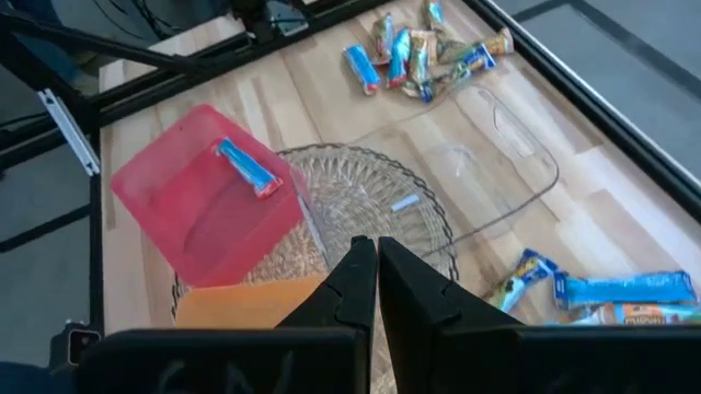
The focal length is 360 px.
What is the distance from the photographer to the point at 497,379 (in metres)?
0.042

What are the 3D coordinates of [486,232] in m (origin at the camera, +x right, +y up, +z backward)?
(0.173, -0.047, -0.442)

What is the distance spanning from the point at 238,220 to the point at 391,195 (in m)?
0.220

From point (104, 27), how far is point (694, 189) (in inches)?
81.79

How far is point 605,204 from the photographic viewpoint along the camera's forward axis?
0.431 metres

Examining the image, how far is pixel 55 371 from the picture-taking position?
0.404m

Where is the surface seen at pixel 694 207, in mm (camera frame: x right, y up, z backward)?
(394, -15, -401)

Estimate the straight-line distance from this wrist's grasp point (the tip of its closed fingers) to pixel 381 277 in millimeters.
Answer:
16

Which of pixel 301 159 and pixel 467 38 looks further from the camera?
pixel 467 38

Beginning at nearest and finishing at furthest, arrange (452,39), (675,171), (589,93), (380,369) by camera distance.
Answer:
(380,369)
(675,171)
(589,93)
(452,39)

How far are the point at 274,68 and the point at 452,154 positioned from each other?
1.221ft

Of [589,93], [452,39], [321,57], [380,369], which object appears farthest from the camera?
[321,57]

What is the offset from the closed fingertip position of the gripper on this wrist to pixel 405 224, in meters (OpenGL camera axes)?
(0.064, -0.021, -0.353)

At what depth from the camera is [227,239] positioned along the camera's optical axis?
0.499 metres

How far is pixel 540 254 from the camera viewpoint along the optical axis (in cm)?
40.6

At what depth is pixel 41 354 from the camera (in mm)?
1360

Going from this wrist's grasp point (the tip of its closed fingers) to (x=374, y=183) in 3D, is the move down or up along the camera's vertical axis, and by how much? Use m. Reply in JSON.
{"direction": "up", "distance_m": 0.034}

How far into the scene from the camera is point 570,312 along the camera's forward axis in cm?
37.9

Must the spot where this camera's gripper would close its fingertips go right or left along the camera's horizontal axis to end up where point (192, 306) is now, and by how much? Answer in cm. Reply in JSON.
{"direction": "left", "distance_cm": 18.1}

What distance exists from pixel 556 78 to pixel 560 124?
7.8 centimetres

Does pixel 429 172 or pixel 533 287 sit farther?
pixel 429 172

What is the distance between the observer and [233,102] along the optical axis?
63.9 cm

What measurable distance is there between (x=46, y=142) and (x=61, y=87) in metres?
0.139

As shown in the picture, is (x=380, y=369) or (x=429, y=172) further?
(x=429, y=172)

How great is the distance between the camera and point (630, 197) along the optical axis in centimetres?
42.9

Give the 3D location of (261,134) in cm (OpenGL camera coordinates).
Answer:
(-14.3, 10.0, -59.0)

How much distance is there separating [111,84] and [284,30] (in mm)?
380
